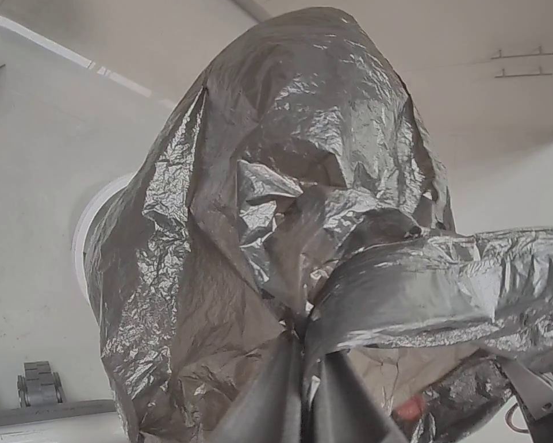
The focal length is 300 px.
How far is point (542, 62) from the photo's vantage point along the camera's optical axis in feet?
1.495

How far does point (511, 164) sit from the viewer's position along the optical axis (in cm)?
80.0

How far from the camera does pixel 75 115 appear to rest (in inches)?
19.06

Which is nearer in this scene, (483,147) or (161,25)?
(161,25)

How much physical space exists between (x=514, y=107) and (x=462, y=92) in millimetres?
173

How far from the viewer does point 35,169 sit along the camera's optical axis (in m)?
0.451

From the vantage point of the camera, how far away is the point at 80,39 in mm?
450

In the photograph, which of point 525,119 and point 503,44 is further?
point 525,119

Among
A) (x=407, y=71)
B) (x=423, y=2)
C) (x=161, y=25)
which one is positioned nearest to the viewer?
(x=423, y=2)

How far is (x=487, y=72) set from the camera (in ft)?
1.882

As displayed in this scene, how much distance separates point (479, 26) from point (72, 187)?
0.884 meters

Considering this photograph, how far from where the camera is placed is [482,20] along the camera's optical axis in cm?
43.0

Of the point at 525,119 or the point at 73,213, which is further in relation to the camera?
the point at 525,119

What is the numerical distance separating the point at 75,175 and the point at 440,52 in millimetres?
847

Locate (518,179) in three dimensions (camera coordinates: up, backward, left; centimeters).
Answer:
(11.5, -78.3, -79.2)

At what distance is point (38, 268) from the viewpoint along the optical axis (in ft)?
1.571

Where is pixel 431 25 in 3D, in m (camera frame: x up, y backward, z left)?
(0.418, -0.500, -0.334)

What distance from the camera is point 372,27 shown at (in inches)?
22.57

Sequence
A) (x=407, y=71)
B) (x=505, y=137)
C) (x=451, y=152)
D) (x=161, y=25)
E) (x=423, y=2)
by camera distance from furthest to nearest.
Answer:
1. (x=451, y=152)
2. (x=505, y=137)
3. (x=407, y=71)
4. (x=161, y=25)
5. (x=423, y=2)

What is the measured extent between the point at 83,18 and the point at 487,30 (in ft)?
2.735

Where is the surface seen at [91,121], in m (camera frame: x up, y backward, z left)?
(0.184, -0.508, 0.365)

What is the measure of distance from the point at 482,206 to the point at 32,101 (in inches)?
48.48

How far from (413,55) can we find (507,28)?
0.801ft
